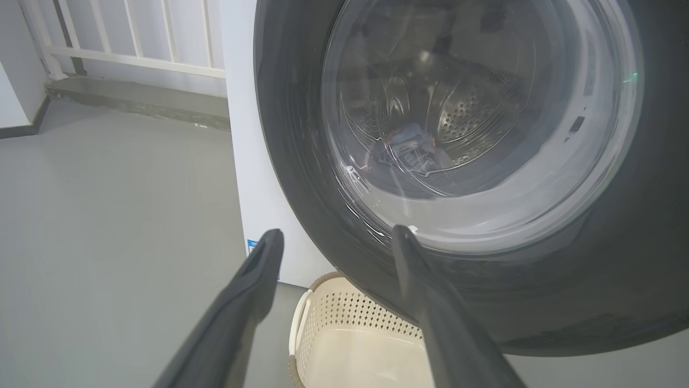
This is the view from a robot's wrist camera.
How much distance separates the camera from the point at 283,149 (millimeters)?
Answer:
The camera is 376 mm from the point at 283,149.
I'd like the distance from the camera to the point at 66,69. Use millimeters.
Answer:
1213 mm, roughly.
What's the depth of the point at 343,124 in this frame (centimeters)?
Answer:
The point at 343,124 sits about 39 cm away.
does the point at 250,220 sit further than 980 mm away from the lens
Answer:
Nope.
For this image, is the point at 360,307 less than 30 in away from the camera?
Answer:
Yep.
